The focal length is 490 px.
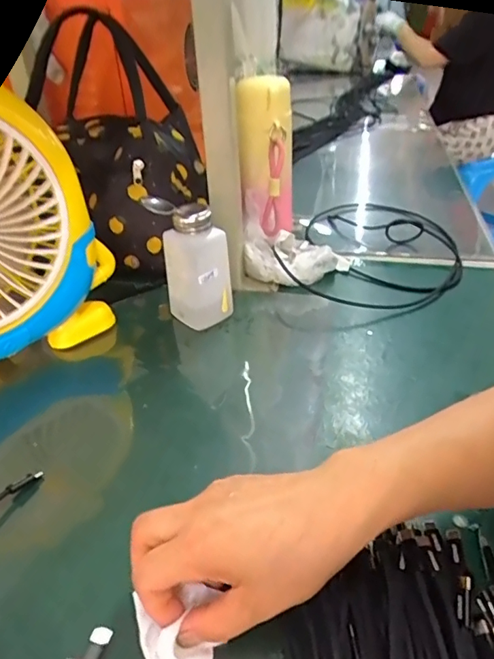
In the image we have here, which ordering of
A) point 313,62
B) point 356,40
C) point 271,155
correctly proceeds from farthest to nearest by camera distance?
point 313,62 → point 356,40 → point 271,155

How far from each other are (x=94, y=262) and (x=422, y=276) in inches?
15.41

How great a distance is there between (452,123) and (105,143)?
168.7 centimetres

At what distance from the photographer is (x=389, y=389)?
44.7cm

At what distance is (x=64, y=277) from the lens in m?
0.484

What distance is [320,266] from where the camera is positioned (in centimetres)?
60.6

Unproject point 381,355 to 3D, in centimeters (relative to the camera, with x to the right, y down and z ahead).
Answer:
(13.2, 2.6, 48.6)

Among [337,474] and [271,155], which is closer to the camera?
[337,474]

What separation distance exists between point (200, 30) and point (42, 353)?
35.8cm

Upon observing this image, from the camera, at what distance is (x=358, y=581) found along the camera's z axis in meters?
0.285

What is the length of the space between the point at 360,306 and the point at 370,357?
78 mm

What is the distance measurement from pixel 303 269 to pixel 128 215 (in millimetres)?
219

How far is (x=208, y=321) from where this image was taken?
53.4cm

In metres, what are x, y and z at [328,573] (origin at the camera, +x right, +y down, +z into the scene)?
(0.041, 0.124, 0.252)

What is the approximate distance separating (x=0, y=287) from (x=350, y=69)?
81.67 inches

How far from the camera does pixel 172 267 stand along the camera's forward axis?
51.6 centimetres

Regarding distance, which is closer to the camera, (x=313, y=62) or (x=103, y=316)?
(x=103, y=316)

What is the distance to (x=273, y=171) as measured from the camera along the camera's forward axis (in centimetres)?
60.4

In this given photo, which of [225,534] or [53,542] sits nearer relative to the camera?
[225,534]

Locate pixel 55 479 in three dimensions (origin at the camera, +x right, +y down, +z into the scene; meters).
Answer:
(-0.240, 0.188, 0.621)

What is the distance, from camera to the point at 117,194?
1.900 feet

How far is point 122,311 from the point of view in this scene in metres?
0.648

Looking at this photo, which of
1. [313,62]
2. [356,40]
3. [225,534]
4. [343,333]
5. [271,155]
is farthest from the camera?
[313,62]
